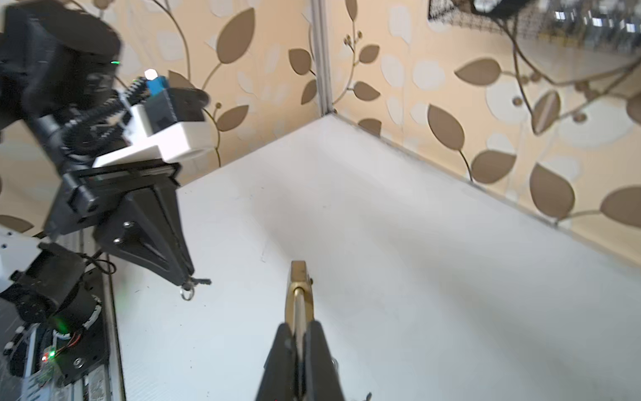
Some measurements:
For this photo, is the spot at (230,265) or the spot at (507,331) closer to the camera?
Answer:
the spot at (507,331)
What is the distance between the camera and the spot at (200,315)?
Answer:
475 mm.
Along the viewing direction, how far away is the spot at (284,48)?
Answer:
Around 797 mm.
Which object, the spot at (63,44) or the spot at (627,181), has more distance to the camera?
Answer:
It would be the spot at (627,181).
